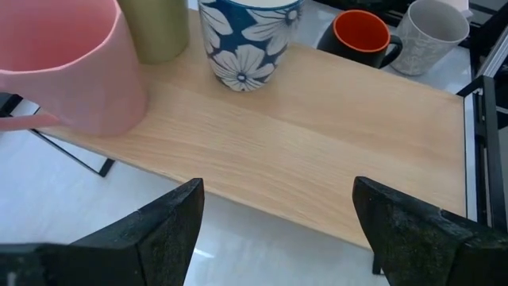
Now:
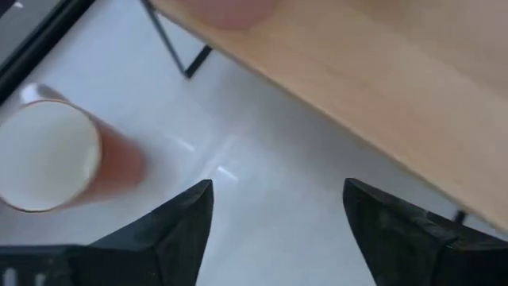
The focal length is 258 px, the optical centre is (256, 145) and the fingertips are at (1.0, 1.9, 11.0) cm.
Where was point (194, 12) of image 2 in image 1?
[74, 130]
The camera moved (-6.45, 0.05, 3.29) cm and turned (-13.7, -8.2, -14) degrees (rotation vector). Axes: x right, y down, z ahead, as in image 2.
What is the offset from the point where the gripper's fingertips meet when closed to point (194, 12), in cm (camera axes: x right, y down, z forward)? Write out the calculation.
In image 1: (74, 130)
Lens distortion: small
With the camera's turn undone = (74, 130) rotated by (13.7, 8.2, 14) degrees = (131, 31)
Shift in x = 131 - 194 = -63 px
Pixels from centre = 131 - 256 = -125 px
Depth = (focal length * move right - pixels from centre * move ahead) / shift = (258 * (-6.45) - (-125) * 3.29) / (-63) = (-1664.1 - (-411.25)) / (-63) = -1252.85 / (-63) = 19.9 cm
Right of the camera = (x - centre x) * depth / focal length = (194 - 256) * 19.9 / 258 = -4.8 cm
Down from the camera = (y - centre y) * depth / focal length = (12 - 145) * 19.9 / 258 = -10.3 cm
From the fingertips = (right, down, depth) - fingertips = (-4.8, -10.3, 19.9) - (1.0, 1.9, 11.0) = (-5.8, -12.2, 8.9) cm
Between the fingers? no
